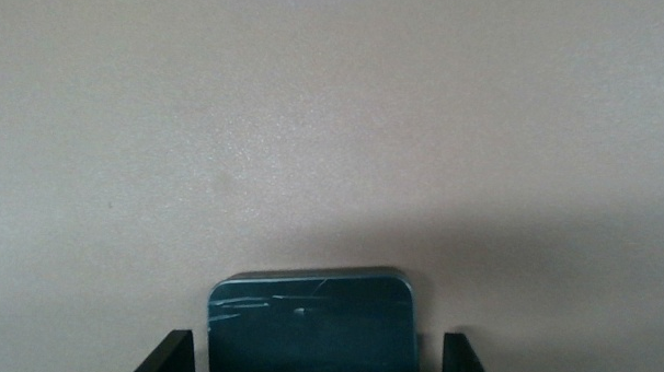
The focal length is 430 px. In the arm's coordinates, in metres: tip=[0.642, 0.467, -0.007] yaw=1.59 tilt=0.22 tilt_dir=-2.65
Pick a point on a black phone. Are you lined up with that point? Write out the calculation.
Black phone: at (312, 334)
Spot straight below the gripper: (322, 342)
Error right in the picture ≈ -0.001 m
Error up in the picture ≈ 0.007 m
Picture right, in the arm's axes = (cos(yaw), sin(yaw)) = (cos(1.59), sin(1.59)) = (-0.019, 1.000)
Picture up, in the arm's axes = (-sin(yaw), cos(yaw)) = (-1.000, -0.019)
Move = error right * picture right + error up * picture up = -0.001 * (-0.019, 1.000) + 0.007 * (-1.000, -0.019) = (-0.007, -0.001) m
New position = tip + move = (0.642, 0.467) + (-0.007, -0.001) = (0.635, 0.466) m
Length of the move = sqrt((-0.007)^2 + (-0.001)^2) = 0.007 m
Lined up (within 0.02 m)? 0.007 < 0.02, so yes
